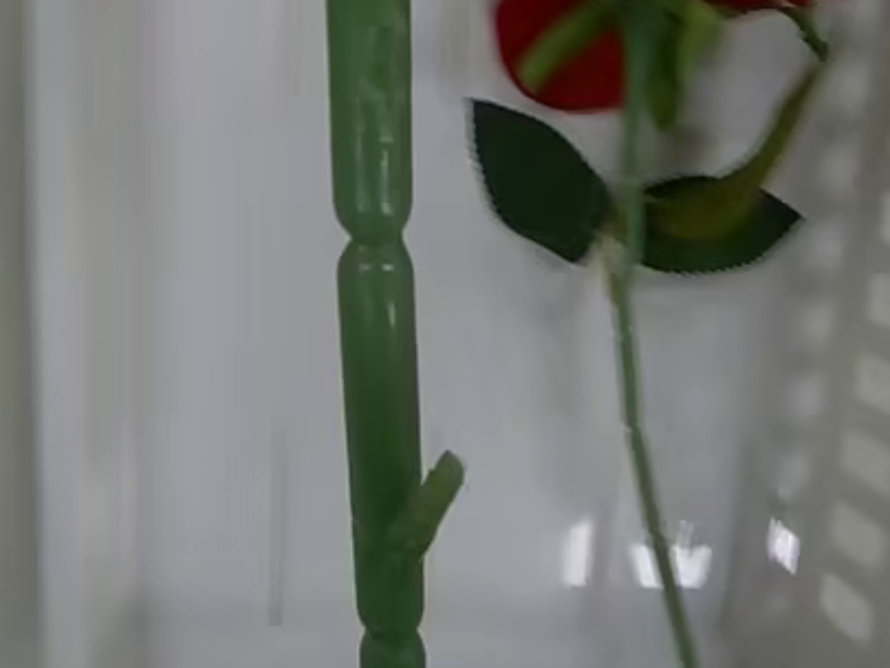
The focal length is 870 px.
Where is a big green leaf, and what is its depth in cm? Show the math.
Position in the image: (532, 177)
Edges: (474, 121), (593, 239)
Apparent span = √((593 − 474)² + (239 − 121)²) = 168 px
True span ≈ 5.2 cm
Depth = focal length × true span / apparent span = 870 × 5.2 / 168 = 26.9 cm
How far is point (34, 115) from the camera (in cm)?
23.8
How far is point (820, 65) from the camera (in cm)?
26.2
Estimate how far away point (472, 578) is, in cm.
29.7
